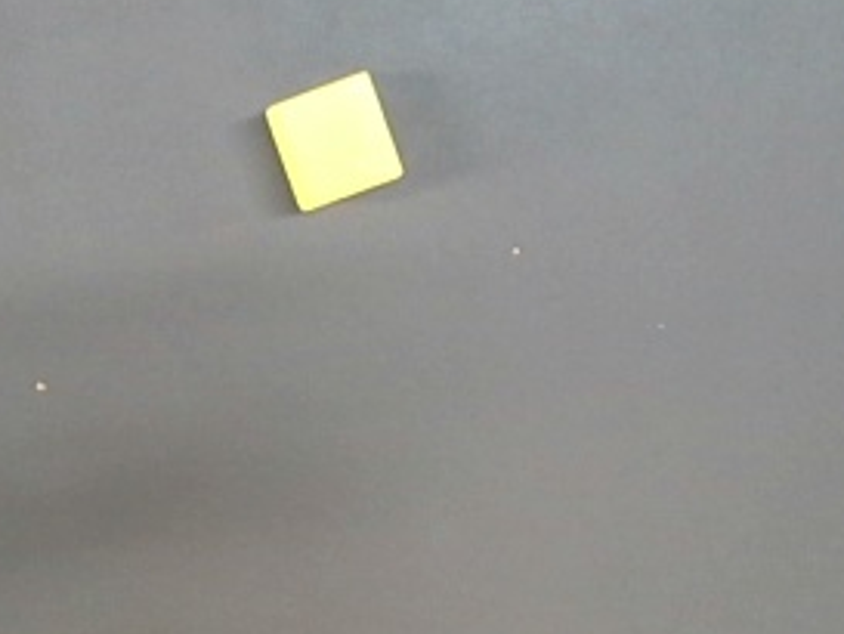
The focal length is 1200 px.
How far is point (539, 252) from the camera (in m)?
0.586
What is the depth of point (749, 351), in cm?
59.3
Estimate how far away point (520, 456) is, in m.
0.606
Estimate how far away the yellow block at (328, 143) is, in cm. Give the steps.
Real span ≈ 5.0 cm
Edge pixels: (281, 161), (386, 123)
Span in pixels = √((386 - 281)² + (161 - 123)²) = 112 px
Depth = focal length · real span / span in pixels = 1200 · 5.0 / 112 = 53.6 cm
